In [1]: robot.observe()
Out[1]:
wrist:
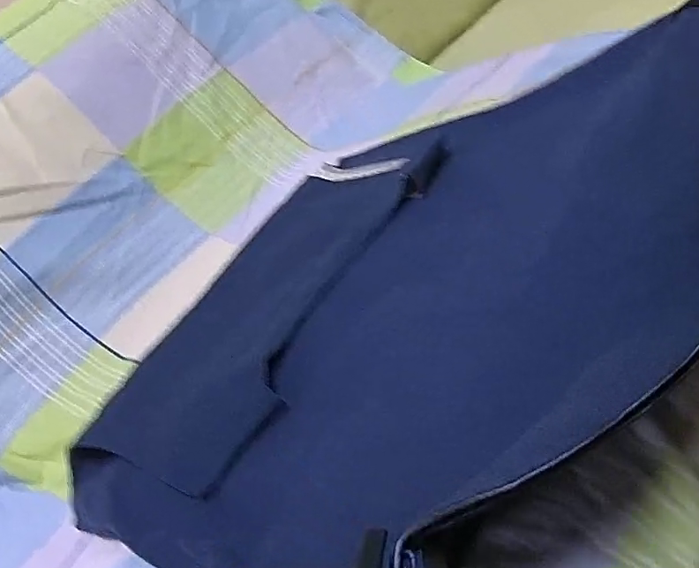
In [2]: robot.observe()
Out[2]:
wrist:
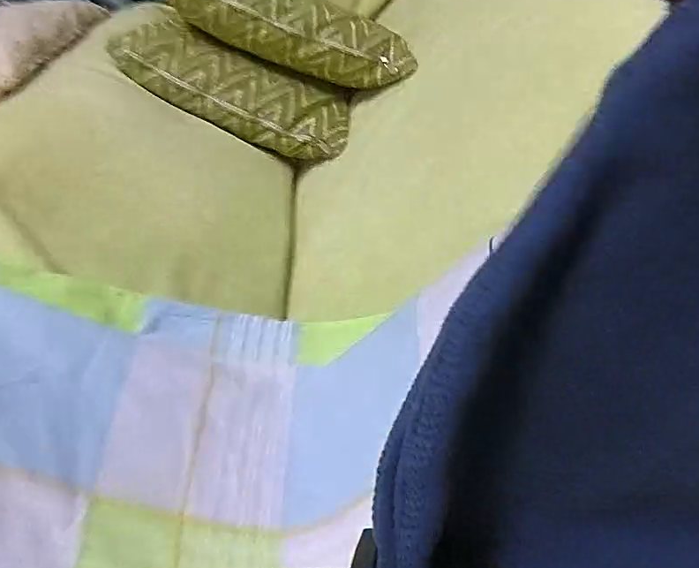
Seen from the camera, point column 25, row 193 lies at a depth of 57.7 cm.
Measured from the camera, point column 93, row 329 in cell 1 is 63.0 cm away.
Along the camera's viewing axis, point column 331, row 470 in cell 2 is 47.0 cm out.
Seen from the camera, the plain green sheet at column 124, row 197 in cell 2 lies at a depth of 66.9 cm.
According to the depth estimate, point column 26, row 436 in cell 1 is 55.8 cm from the camera.
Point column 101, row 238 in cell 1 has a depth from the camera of 66.0 cm.
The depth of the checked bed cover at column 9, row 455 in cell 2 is 39.8 cm.
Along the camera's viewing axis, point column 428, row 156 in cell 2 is 71.5 cm out.
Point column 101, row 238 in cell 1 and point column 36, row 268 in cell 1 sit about 7.6 cm from each other.
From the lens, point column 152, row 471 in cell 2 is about 44.9 cm away.
